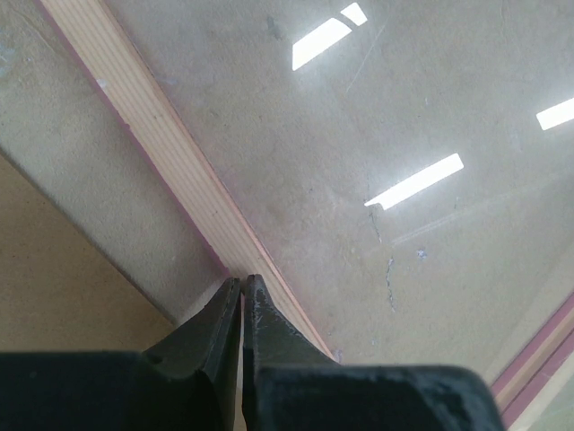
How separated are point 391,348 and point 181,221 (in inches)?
5.26

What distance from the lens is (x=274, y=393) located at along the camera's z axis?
31 mm

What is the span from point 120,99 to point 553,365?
11.59 inches

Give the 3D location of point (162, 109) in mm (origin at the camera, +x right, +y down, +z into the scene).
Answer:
(-43, -36, 131)

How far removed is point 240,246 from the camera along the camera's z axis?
146mm

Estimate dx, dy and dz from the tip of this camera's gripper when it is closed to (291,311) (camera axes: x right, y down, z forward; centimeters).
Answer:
(1.8, 1.3, 1.4)

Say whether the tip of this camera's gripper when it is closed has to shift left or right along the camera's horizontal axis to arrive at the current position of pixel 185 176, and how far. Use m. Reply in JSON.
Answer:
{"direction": "left", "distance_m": 0.020}

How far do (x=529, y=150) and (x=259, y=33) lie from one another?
0.18 meters

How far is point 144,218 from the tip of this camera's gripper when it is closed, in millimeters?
47

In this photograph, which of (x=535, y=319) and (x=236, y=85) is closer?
(x=236, y=85)

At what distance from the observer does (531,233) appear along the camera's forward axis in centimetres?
25.3

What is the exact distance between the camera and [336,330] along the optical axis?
194 millimetres

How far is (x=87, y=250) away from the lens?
0.14 metres

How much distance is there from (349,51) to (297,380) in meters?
0.18

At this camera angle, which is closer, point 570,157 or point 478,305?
point 478,305

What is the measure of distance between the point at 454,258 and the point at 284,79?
5.48 inches

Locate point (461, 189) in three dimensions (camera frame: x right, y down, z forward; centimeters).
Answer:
(9.8, -1.4, 22.2)

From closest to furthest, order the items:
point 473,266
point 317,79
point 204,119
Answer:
point 204,119 < point 317,79 < point 473,266

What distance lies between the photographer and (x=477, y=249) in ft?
0.76

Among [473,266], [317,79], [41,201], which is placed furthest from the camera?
[473,266]

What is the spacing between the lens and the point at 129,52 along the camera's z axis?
0.13 m

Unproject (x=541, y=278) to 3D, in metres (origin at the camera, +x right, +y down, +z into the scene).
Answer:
(0.167, 0.042, 0.262)

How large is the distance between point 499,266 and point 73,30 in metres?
0.25

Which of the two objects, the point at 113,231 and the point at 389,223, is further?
the point at 389,223

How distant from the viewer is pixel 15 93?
0.412ft

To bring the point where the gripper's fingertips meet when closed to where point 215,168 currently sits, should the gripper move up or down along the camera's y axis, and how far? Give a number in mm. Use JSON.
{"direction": "up", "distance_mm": 46}

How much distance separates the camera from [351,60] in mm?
184
